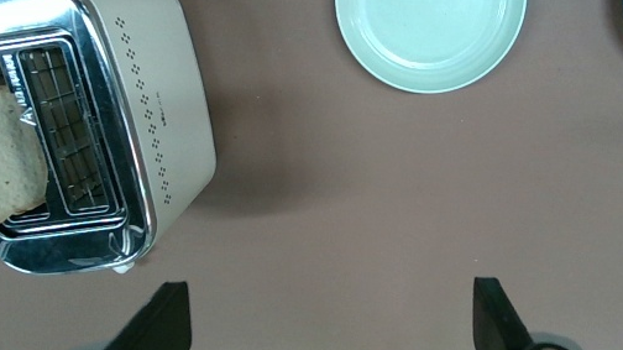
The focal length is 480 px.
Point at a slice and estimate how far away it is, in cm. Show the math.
Position in the image: (5, 156)
Opposite edges: (6, 88), (6, 218)
Size in the image = 218 − 88 = 130 px
Physical size ≈ 10.3 cm
Depth = focal length × physical size ÷ size in the image = 480 × 10.3 ÷ 130 = 38.0 cm
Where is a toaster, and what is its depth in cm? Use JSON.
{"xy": [93, 55], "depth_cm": 36.3}
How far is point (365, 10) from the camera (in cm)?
51.5
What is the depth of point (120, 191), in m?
0.393
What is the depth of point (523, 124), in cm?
55.1
